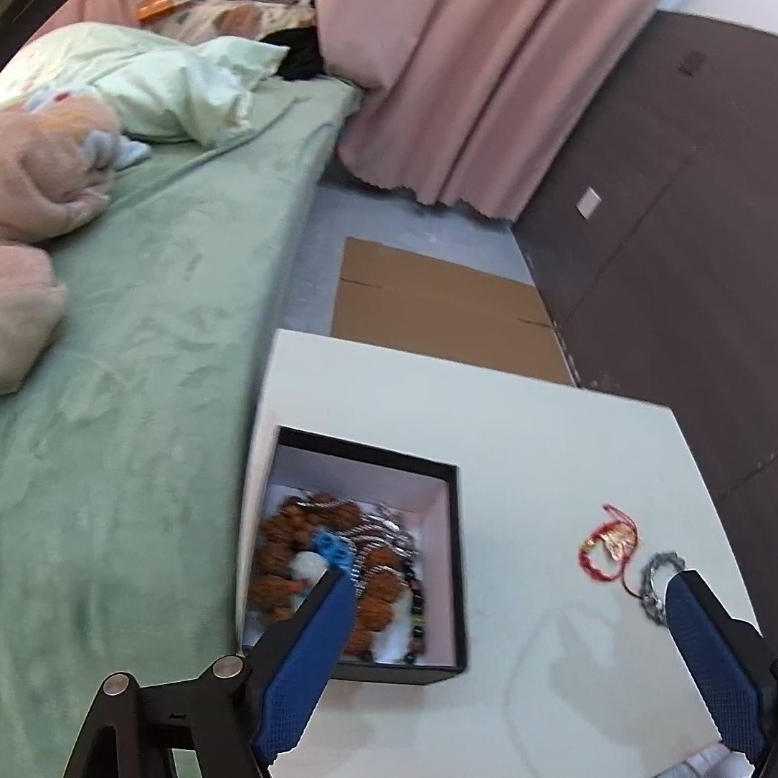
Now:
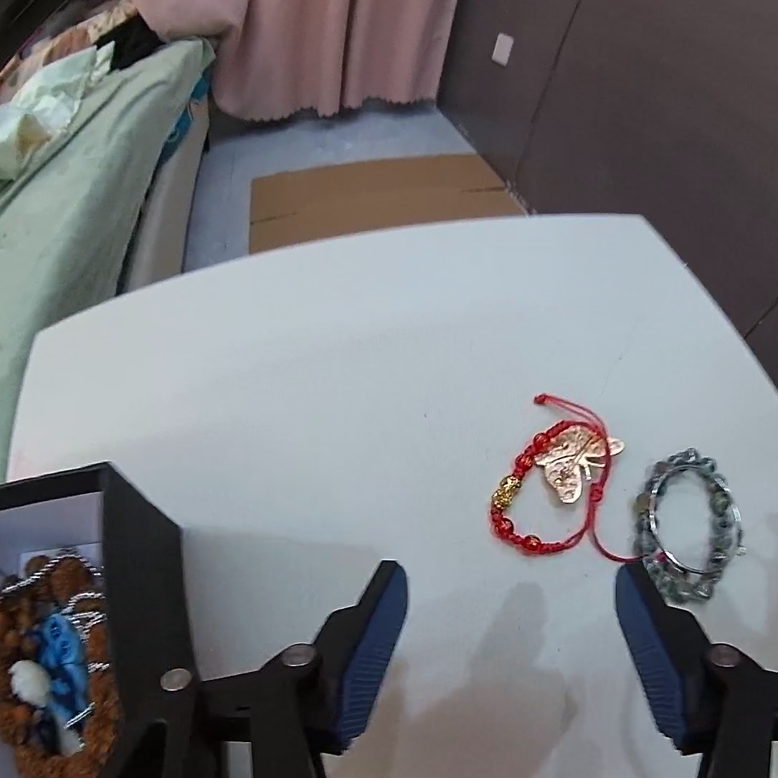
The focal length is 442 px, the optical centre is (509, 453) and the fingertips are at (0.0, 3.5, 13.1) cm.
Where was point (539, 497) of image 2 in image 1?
[601, 553]
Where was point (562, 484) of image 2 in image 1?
[613, 550]
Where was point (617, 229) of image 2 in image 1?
[655, 417]
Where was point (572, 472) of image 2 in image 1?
[618, 546]
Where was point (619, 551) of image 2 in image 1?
[634, 590]
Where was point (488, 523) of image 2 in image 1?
[578, 557]
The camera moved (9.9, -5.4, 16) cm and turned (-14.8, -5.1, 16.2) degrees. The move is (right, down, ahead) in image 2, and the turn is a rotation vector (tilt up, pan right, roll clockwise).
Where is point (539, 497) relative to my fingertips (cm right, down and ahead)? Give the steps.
In image 1: (601, 553)
Lens distortion: too large to triangulate
Estimated depth ≈ 18.0 cm
Right of the camera = (x - centre x) × depth / focal length = (539 - 509) × 18.0 / 442 = 1.2 cm
Down from the camera = (y - centre y) × depth / focal length = (497 - 453) × 18.0 / 442 = 1.8 cm
Offset = (right, down, depth) - fingertips = (1.2, 1.8, 18.0) - (0.0, 3.5, 13.1) = (1.2, -1.7, 4.9) cm
If I closed now, would that point be between the fingertips? no
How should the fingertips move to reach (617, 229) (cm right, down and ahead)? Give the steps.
In image 1: (655, 417)
Lens distortion: noticeable, but triangulation still works here
Without the rotation = (655, 417) rotated by (14.8, 5.1, -16.2) degrees = (677, 244)
Parallax in x = 677 - 617 = 60 px
Pixels from centre = 677 - 509 = 168 px
Depth = (focal length × move right - pixels from centre × move ahead) / parallax = (442 × 9.9 - 168 × 16) / 60 = (4375.8 - 2688) / 60 = 1687.8 / 60 = 28.1 cm
Right of the camera ≈ 7.8 cm
Down from the camera ≈ -16.0 cm
Offset = (right, down, depth) - fingertips = (7.8, -16.0, 28.1) - (0.0, 3.5, 13.1) = (7.8, -19.5, 15.0) cm
If I closed now, would that point be between the fingertips? no
